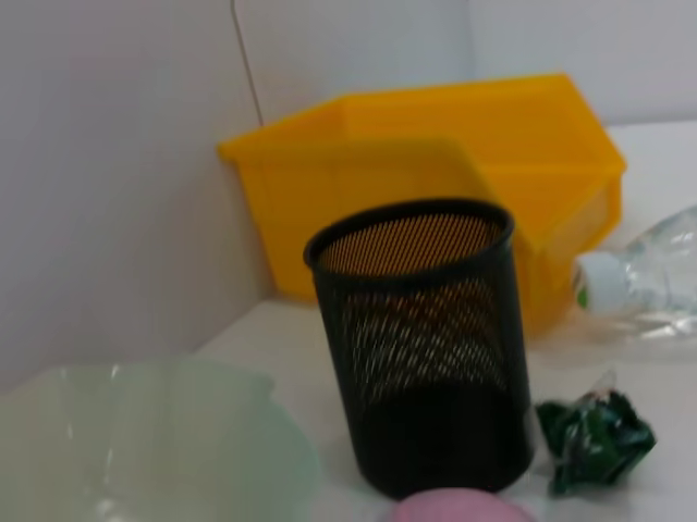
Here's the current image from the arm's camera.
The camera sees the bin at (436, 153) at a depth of 334 mm.
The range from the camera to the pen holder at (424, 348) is 248 mm.
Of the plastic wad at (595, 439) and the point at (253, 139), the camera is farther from the point at (253, 139).
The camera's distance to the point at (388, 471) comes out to 272 mm.
